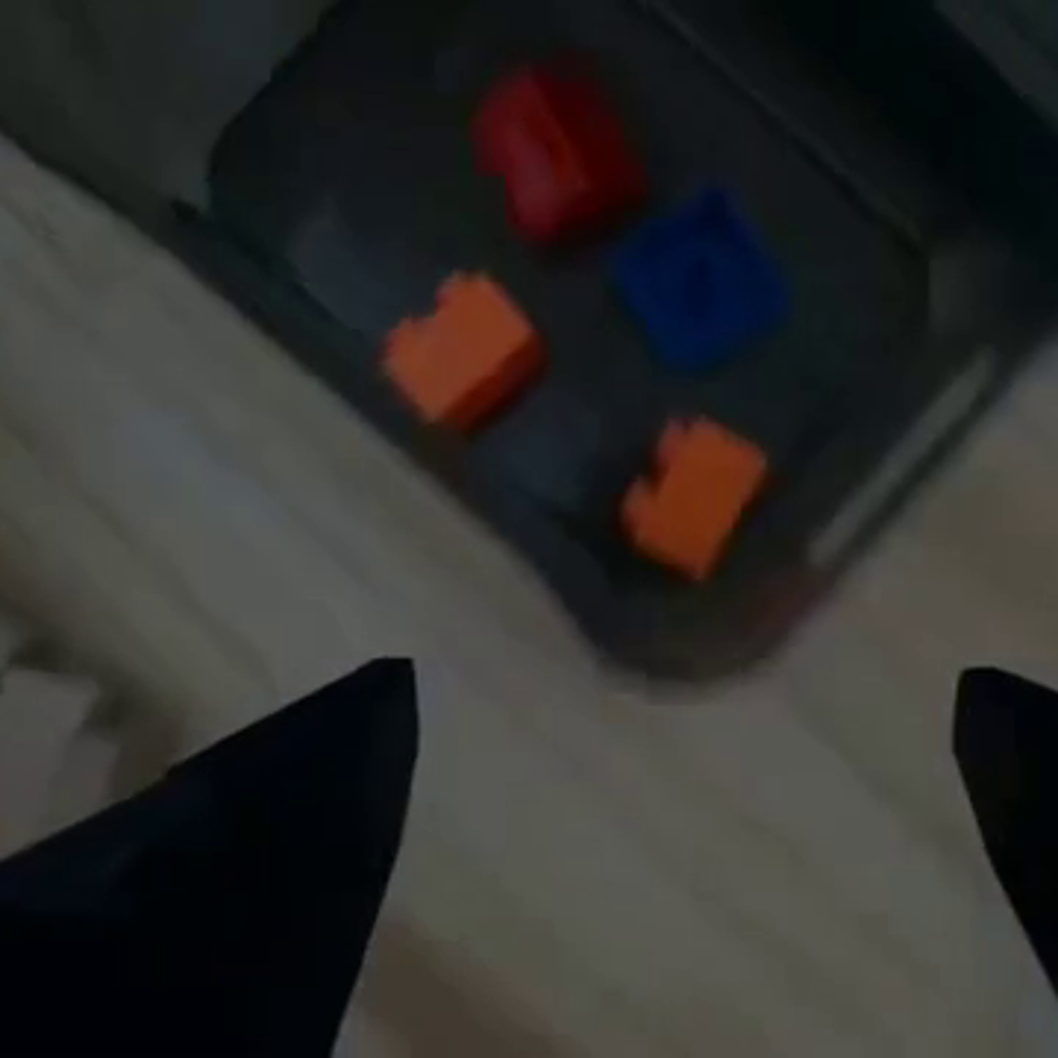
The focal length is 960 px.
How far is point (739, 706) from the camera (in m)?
0.256
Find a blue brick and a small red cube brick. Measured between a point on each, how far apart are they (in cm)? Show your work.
Blue brick: pixel (695, 268), depth ≈ 22.6 cm
Small red cube brick: pixel (551, 133), depth ≈ 21.8 cm
Gap across the image ≈ 4.5 cm
Depth gap = 22.6 - 21.8 = 0.8 cm
Distance = sqrt(gap across the image^2 + depth gap^2) = sqrt(4.5^2 + 0.8^2) = 4.6 cm
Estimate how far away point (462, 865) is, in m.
0.260
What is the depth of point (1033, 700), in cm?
9.3
